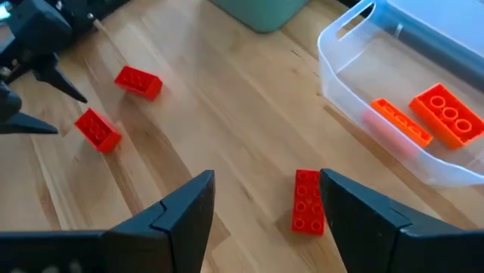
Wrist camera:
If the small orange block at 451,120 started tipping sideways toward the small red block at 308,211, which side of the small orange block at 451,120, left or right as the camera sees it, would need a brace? Left
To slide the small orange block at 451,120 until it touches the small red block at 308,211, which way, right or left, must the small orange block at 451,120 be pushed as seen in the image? Left
